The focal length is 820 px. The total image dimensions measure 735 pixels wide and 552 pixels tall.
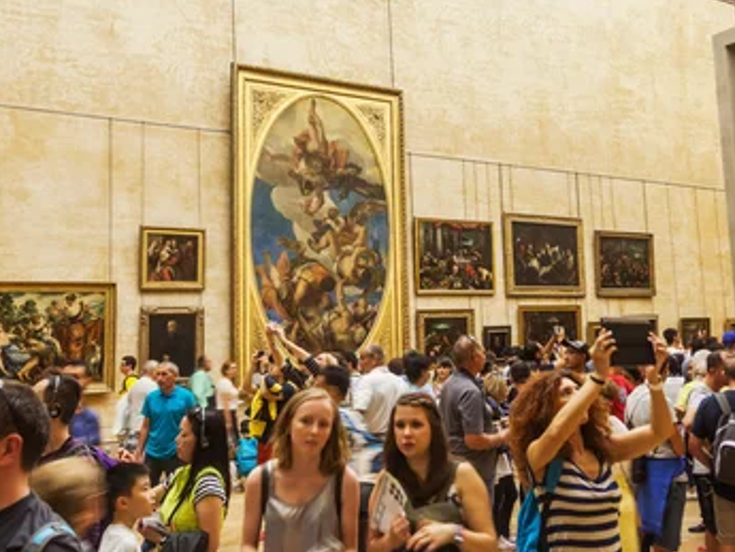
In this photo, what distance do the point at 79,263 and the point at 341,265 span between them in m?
4.77

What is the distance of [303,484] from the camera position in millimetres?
3093

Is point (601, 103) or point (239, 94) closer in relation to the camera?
point (239, 94)

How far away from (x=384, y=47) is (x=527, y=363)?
33.3 feet

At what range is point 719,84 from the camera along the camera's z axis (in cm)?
1926

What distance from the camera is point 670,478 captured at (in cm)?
563

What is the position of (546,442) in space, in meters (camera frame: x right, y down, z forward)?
(0.69, 0.63, 3.17)

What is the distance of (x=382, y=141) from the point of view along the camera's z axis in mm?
16418

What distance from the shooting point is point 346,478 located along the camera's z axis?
3.12 m

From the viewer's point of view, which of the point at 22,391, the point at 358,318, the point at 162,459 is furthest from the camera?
the point at 358,318

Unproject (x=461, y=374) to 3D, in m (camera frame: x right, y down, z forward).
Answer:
(0.71, 0.74, 6.23)

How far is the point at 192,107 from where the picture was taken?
14570 millimetres

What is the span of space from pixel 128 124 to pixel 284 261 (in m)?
3.59

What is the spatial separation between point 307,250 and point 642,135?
33.5ft

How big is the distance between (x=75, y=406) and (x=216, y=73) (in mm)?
11607

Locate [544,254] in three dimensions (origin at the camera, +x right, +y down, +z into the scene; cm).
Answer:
(398, -49, 1835)

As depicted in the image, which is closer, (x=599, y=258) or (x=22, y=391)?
(x=22, y=391)

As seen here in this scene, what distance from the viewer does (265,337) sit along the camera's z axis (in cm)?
1451

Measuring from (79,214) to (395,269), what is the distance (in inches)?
236

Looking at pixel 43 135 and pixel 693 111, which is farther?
pixel 693 111

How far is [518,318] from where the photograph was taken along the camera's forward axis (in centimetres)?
1773

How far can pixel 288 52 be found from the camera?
617 inches

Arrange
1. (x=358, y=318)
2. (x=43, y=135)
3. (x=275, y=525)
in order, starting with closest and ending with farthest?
(x=275, y=525), (x=43, y=135), (x=358, y=318)
